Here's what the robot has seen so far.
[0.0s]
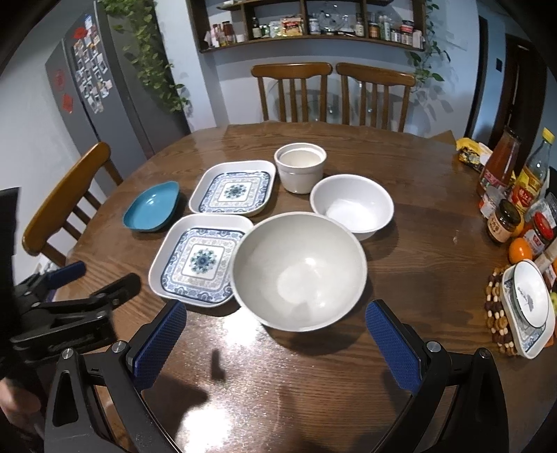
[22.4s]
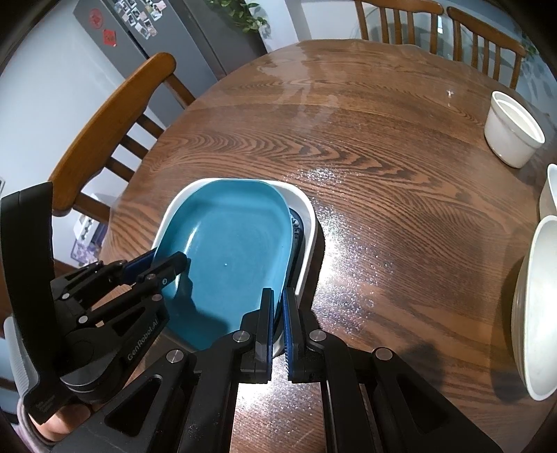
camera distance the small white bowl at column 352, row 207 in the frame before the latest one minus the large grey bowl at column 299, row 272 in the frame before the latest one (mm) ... 57
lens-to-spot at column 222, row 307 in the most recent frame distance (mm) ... 147
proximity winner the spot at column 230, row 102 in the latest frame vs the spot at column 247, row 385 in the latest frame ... spot at column 247, row 385 in the latest frame
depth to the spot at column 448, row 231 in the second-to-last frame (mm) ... 268
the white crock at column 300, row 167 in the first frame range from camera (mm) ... 299
